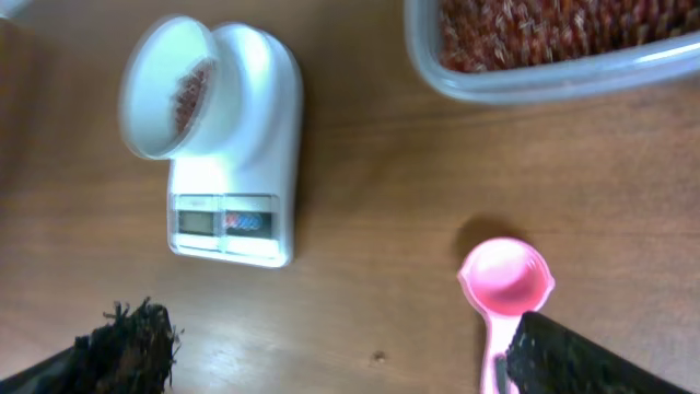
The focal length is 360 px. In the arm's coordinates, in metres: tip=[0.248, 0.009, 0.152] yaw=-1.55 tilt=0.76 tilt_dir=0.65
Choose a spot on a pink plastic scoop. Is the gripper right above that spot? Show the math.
Pink plastic scoop: pixel (504, 277)
Going straight down, the gripper lands at: (460, 288)
Error right in the image ≈ 0.024 m
Error up in the image ≈ 0.006 m
Image right, in the arm's axes = (cos(yaw), sin(yaw)) = (cos(-1.55), sin(-1.55)) = (0.021, -1.000)
Image up, in the arm's axes = (-sin(yaw), cos(yaw)) = (1.000, 0.021)
Move = error right * image right + error up * image up = 0.024 * (0.021, -1.000) + 0.006 * (1.000, 0.021) = (0.007, -0.024) m
New position = tip + move = (0.248, 0.009) + (0.007, -0.024) = (0.255, -0.015) m
Distance to move = sqrt(0.007^2 + (-0.024)^2) = 0.025 m
Lined up (within 0.02 m)? 0.025 >= 0.02, so no
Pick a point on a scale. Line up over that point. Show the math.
Scale: pixel (232, 182)
Going straight down, the gripper lands at: (460, 288)
Error right in the image ≈ -0.200 m
Error up in the image ≈ 0.085 m
Image right, in the arm's axes = (cos(yaw), sin(yaw)) = (cos(-1.55), sin(-1.55)) = (0.021, -1.000)
Image up, in the arm's axes = (-sin(yaw), cos(yaw)) = (1.000, 0.021)
Move = error right * image right + error up * image up = -0.200 * (0.021, -1.000) + 0.085 * (1.000, 0.021) = (0.081, 0.202) m
New position = tip + move = (0.248, 0.009) + (0.081, 0.202) = (0.329, 0.211) m
Distance to move = sqrt(0.081^2 + 0.202^2) = 0.218 m
Lined up to begin with (within 0.02 m)? 0.218 >= 0.02, so no
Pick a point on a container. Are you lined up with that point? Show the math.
Container: pixel (662, 60)
Going straight down, the gripper lands at: (460, 288)
Error right in the image ≈ 0.093 m
Error up in the image ≈ 0.096 m
Image right, in the arm's axes = (cos(yaw), sin(yaw)) = (cos(-1.55), sin(-1.55)) = (0.021, -1.000)
Image up, in the arm's axes = (-sin(yaw), cos(yaw)) = (1.000, 0.021)
Move = error right * image right + error up * image up = 0.093 * (0.021, -1.000) + 0.096 * (1.000, 0.021) = (0.098, -0.091) m
New position = tip + move = (0.248, 0.009) + (0.098, -0.091) = (0.346, -0.082) m
Distance to move = sqrt(0.098^2 + (-0.091)^2) = 0.134 m
Lined up (within 0.02 m)? 0.134 >= 0.02, so no
